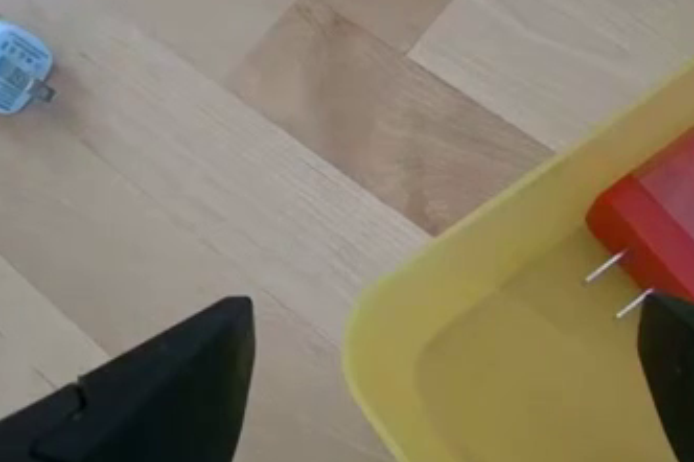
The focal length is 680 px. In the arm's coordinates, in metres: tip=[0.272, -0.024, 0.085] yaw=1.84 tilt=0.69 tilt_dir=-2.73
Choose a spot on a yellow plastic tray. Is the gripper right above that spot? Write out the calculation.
Yellow plastic tray: pixel (490, 352)
Where the gripper would land: (469, 381)
Offset right in the image ≈ 0.007 m
Offset up in the image ≈ 0.009 m
Image right, in the arm's axes = (cos(yaw), sin(yaw)) = (cos(1.84), sin(1.84)) = (-0.266, 0.964)
Image up, in the arm's axes = (-sin(yaw), cos(yaw)) = (-0.964, -0.266)
Move = offset right × image right + offset up × image up = 0.007 × (-0.266, 0.964) + 0.009 × (-0.964, -0.266) = (-0.011, 0.004) m
Goal = tip + move = (0.272, -0.024) + (-0.011, 0.004) = (0.261, -0.020) m
Length of the move = √((-0.011)² + 0.004²) = 0.012 m
Lined up (within 0.02 m)? 0.012 < 0.02, so yes
